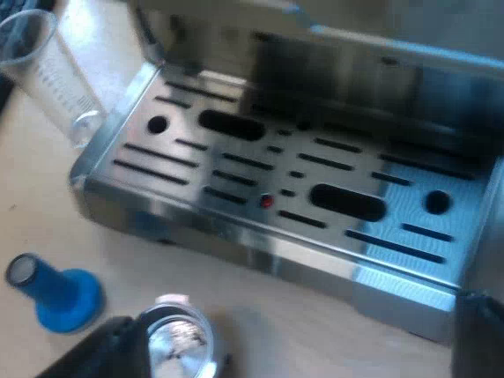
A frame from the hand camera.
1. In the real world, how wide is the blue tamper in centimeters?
About 4.6 cm
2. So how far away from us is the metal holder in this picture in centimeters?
About 34.7 cm
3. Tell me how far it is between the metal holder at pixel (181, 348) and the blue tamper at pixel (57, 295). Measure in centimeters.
About 10.8 cm
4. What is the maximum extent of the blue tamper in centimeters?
About 7.6 cm
